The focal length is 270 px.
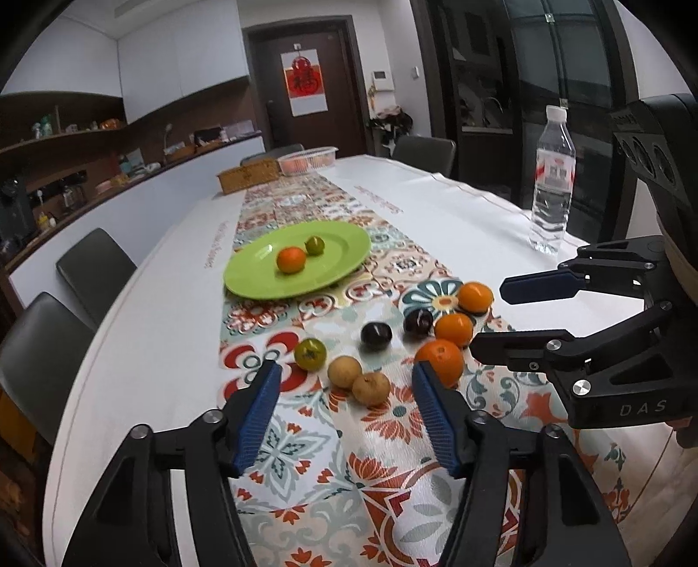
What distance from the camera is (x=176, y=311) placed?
34.6 centimetres

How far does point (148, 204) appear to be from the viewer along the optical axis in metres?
1.358

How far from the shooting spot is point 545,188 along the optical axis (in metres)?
0.271

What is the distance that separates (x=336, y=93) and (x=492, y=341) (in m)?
2.662

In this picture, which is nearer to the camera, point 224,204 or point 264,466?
point 264,466

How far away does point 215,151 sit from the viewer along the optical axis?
1.597 m

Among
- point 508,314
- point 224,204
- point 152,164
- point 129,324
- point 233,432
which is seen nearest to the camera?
point 233,432

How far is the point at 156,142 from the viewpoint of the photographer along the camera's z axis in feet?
5.066

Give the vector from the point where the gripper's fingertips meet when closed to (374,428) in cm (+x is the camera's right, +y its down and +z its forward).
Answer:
(2.1, 6.2, 4.9)

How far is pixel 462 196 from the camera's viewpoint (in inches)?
21.76

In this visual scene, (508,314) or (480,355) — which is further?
(508,314)

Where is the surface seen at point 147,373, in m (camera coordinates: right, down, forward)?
(-0.241, 0.093, 0.250)

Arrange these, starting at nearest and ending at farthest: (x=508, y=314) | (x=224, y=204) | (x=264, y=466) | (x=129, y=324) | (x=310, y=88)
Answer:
(x=264, y=466)
(x=508, y=314)
(x=129, y=324)
(x=224, y=204)
(x=310, y=88)

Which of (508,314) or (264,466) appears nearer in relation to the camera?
(264,466)

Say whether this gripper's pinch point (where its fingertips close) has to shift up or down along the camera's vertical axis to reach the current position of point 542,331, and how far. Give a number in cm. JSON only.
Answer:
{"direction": "up", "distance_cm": 1.9}

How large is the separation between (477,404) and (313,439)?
0.414 feet

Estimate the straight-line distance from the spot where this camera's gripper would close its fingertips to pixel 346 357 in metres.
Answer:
0.081

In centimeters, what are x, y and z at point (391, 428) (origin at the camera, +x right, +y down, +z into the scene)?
(3.3, 9.6, 17.6)

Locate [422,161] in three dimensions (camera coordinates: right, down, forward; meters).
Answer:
(0.261, -0.456, 0.801)

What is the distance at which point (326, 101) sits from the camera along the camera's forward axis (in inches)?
78.47

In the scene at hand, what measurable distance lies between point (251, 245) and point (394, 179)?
1.639 feet

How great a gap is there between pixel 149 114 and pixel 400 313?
2.274m

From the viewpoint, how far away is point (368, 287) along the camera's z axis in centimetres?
31.6

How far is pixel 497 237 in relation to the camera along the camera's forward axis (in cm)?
37.7

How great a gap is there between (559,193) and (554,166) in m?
0.038

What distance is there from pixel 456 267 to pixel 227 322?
0.298 meters

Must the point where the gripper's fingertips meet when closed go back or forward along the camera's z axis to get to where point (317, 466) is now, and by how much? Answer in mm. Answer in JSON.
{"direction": "forward", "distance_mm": 29}
